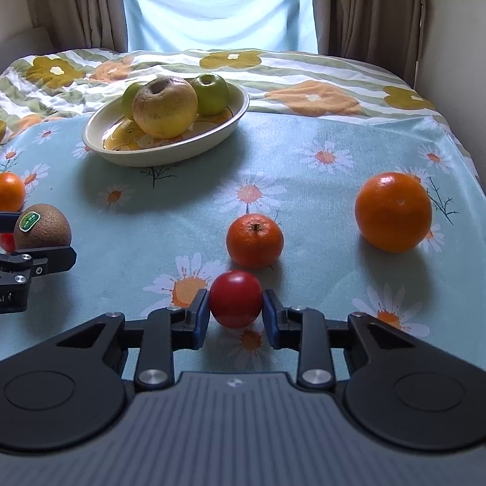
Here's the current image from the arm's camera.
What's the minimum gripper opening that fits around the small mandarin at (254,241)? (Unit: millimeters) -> 37 mm
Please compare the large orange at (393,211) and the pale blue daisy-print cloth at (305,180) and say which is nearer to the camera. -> the large orange
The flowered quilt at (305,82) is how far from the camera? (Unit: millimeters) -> 809 mm
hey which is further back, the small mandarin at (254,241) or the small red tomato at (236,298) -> the small mandarin
